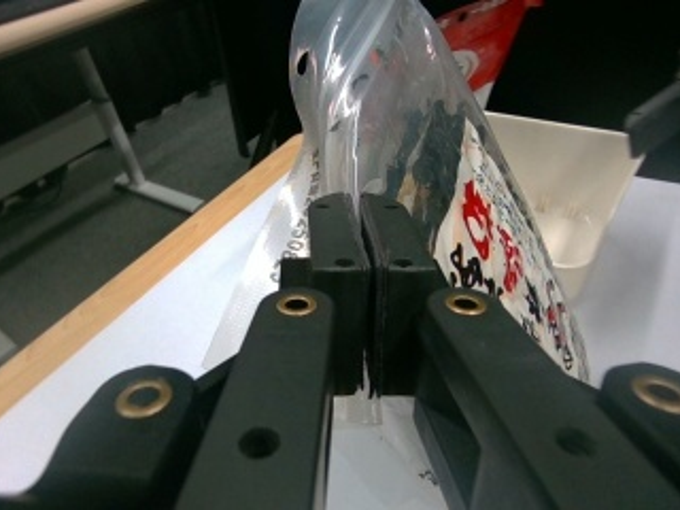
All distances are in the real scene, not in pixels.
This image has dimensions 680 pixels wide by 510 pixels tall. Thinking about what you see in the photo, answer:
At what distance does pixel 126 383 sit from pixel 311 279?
0.04 metres

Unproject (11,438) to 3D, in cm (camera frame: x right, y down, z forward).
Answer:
(-24.8, 13.9, 33.6)

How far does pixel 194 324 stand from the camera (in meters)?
0.41

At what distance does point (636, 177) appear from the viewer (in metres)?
0.51

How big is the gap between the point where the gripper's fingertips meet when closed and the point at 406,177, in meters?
0.04

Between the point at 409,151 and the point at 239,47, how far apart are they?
57.48 inches

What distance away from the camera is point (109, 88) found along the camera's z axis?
6.951 feet

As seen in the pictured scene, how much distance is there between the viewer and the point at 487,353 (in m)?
0.07

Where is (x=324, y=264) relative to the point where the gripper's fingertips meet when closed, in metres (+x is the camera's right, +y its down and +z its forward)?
(-0.004, 0.006, -0.023)

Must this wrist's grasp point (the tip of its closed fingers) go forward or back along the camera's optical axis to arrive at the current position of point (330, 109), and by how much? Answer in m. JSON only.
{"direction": "forward", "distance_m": 0.029}

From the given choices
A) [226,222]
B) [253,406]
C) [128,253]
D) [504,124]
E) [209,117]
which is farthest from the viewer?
[209,117]

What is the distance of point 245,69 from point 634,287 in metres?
1.37

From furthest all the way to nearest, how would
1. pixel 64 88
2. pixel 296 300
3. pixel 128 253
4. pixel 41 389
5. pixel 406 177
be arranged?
pixel 64 88, pixel 128 253, pixel 41 389, pixel 406 177, pixel 296 300

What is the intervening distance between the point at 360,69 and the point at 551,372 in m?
0.10

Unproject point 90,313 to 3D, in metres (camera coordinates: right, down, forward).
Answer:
(-0.253, 0.059, 0.456)

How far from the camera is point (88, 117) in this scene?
1.67m

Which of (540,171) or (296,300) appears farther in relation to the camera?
(540,171)

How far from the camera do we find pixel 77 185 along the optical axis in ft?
6.52

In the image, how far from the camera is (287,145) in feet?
2.26

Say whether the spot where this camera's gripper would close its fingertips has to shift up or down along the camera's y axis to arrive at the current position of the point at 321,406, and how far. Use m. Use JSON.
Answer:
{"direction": "down", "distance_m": 0.023}

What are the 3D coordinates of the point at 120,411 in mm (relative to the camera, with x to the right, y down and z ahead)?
(-28, 20, 57)

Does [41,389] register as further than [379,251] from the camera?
Yes

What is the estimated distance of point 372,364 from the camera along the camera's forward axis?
92 millimetres

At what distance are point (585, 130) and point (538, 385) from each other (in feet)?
1.38

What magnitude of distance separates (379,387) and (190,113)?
103.55 inches

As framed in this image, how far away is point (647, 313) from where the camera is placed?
1.222ft

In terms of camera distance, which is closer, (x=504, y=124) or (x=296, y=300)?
(x=296, y=300)
